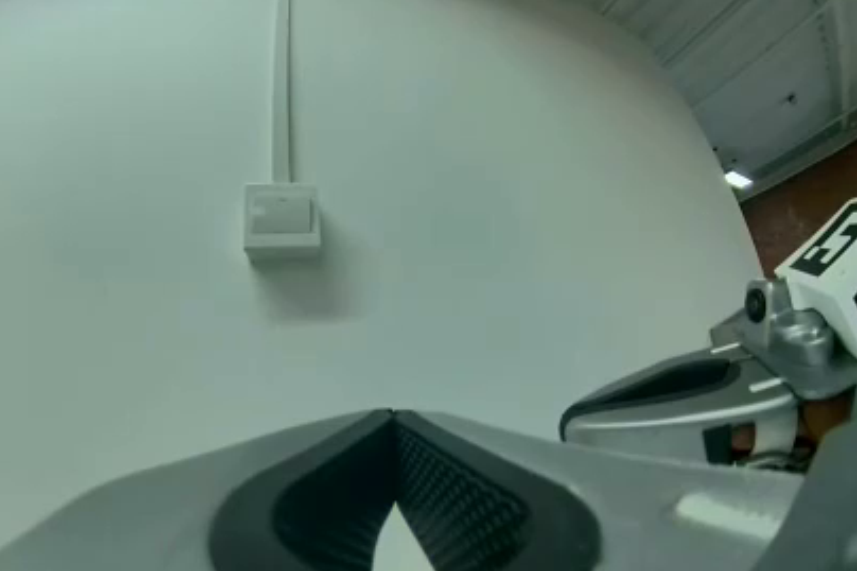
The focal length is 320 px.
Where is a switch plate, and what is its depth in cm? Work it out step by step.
Pixel: (283, 223)
Opposite edges: (245, 222), (319, 222)
Size in the image = 319 - 245 = 74 px
Physical size ≈ 8.2 cm
Depth = focal length × physical size / size in the image = 320 × 8.2 / 74 = 35.5 cm
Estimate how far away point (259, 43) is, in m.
0.479
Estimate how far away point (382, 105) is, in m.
0.505
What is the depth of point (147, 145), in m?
0.365
